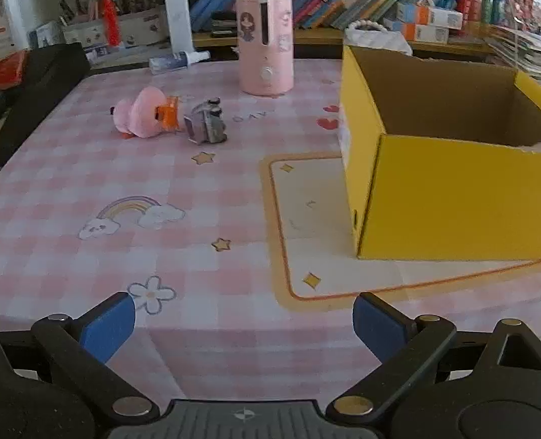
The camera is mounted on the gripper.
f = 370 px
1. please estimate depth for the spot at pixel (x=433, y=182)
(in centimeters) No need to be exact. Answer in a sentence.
The spot at pixel (x=433, y=182) has a depth from the camera of 26 cm.
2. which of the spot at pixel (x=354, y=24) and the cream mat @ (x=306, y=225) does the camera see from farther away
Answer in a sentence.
Comparing the spot at pixel (x=354, y=24) with the cream mat @ (x=306, y=225), the object at greater depth is the spot at pixel (x=354, y=24).
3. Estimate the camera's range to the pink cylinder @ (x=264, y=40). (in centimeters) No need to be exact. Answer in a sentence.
From the lens, the pink cylinder @ (x=264, y=40) is about 51 cm away.
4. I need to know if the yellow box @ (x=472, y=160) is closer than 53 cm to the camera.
yep
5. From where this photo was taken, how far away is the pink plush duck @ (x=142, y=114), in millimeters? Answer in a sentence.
The distance between the lens and the pink plush duck @ (x=142, y=114) is 448 mm.
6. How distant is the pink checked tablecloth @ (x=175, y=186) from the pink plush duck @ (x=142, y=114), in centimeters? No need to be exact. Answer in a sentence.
From the pink plush duck @ (x=142, y=114) to the pink checked tablecloth @ (x=175, y=186) it is 13 cm.
